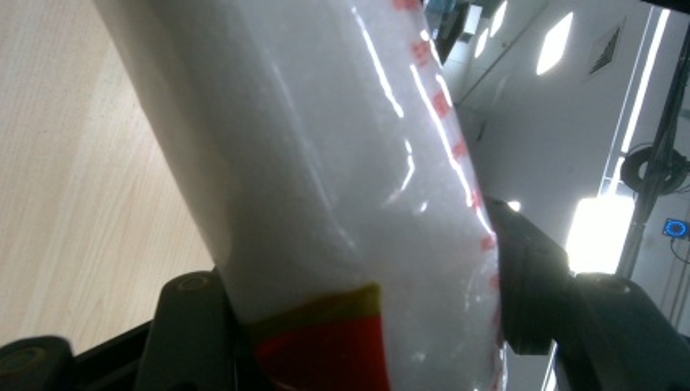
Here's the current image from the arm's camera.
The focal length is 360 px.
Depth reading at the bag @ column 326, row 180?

6 cm.

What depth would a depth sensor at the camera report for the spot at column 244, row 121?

6 cm.

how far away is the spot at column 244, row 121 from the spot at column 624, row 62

304 cm.

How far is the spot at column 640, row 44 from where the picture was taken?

224 cm.

